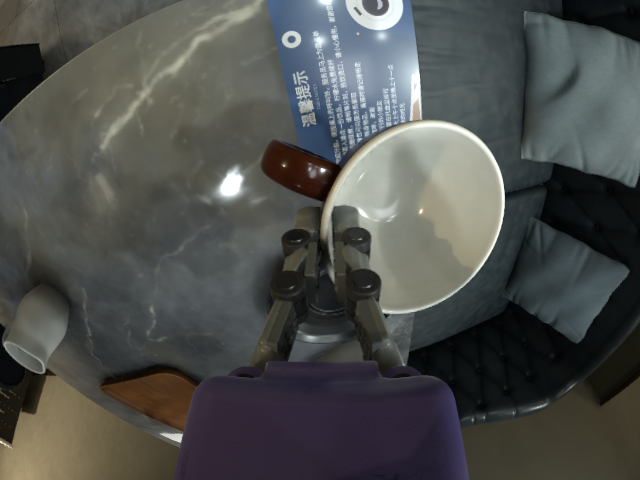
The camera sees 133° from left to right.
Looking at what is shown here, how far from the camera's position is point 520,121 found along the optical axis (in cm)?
55.4

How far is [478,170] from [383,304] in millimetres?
93

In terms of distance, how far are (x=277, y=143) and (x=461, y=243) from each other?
0.13m

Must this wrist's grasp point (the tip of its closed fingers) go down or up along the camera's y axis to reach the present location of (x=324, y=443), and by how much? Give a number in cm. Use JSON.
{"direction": "down", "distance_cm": 4.1}

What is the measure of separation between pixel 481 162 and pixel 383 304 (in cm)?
9.5

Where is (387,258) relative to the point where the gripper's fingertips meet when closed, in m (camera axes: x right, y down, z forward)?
(0.042, 0.014, 0.050)

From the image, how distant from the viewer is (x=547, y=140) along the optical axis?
1.691 ft

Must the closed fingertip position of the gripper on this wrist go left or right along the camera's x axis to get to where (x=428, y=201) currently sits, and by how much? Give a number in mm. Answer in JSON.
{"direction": "right", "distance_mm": 72}

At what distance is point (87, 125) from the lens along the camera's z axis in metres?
0.15

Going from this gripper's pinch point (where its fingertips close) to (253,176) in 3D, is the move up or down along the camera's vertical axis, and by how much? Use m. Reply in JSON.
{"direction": "up", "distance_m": 0.050}

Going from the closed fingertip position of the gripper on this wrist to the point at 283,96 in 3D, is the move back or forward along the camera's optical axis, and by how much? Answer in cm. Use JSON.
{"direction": "forward", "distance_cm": 5.4}

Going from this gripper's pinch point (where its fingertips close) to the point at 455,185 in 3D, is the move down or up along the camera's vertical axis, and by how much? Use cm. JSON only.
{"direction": "up", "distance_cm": 3.3}

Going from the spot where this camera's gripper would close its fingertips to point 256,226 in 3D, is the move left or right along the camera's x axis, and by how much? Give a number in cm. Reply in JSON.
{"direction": "left", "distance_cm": 6.1}

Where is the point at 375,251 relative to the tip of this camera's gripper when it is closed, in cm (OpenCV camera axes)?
(3.4, 1.0, 5.2)

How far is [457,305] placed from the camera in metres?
0.96

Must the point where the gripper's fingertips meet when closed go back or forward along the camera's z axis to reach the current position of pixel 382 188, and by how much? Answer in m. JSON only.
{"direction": "forward", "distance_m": 0.050}

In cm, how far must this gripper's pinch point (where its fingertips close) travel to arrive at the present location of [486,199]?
9.6

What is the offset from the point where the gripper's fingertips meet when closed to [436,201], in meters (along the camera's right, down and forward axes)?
(0.076, -0.024, 0.045)

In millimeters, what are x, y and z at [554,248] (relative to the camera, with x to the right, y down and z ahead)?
(806, 29, 703)

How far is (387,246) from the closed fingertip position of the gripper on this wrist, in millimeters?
71
